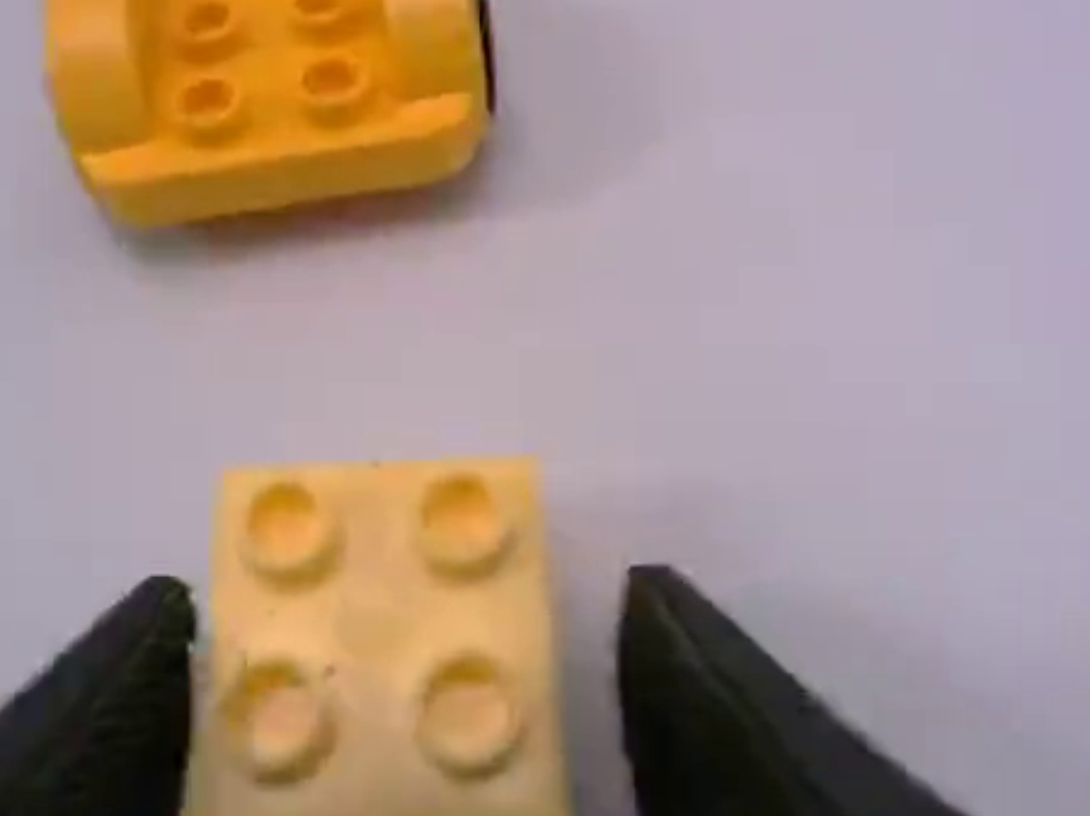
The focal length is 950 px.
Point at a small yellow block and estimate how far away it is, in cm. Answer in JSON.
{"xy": [379, 688], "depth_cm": 8.1}
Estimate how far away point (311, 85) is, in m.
0.123
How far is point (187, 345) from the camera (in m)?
0.130
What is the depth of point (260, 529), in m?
0.090
